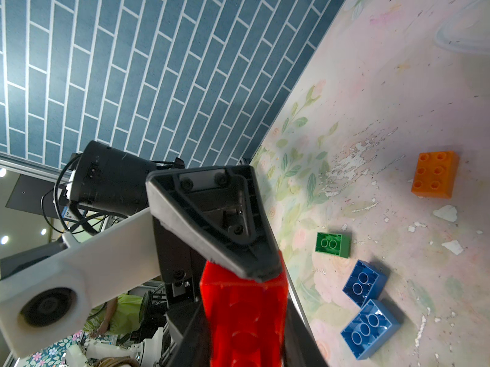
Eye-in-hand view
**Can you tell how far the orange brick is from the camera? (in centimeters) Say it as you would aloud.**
twenty-four centimetres

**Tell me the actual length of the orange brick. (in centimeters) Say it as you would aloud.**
five centimetres

